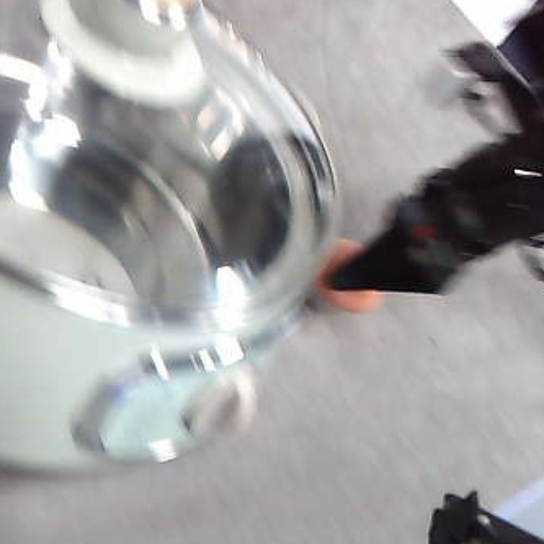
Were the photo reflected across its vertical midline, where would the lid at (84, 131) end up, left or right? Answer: right
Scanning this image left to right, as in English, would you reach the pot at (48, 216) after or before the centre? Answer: before
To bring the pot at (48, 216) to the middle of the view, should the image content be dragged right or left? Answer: right
